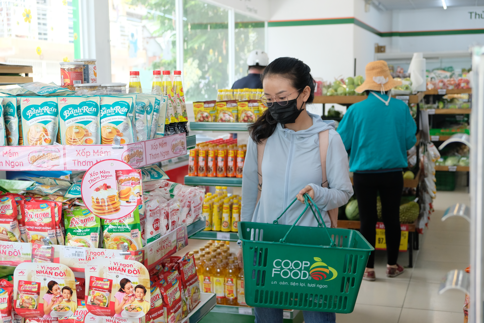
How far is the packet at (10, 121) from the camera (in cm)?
241.1
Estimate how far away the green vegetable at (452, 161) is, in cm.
872.6
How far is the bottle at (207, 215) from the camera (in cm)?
406.6
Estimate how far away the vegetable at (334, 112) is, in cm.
628.7
